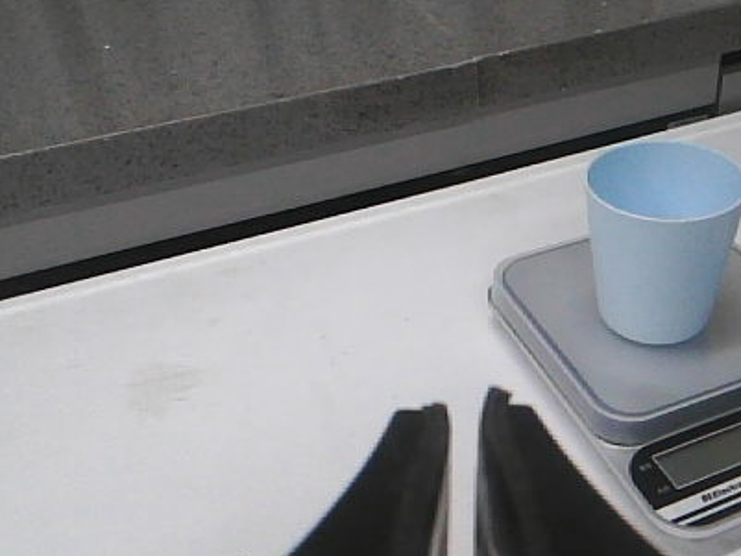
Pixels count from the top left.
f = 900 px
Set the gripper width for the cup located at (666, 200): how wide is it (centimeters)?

It's about 6.5 centimeters across.

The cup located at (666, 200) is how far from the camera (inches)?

Somewhere near 18.1 inches.

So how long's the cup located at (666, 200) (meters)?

0.102 meters end to end.

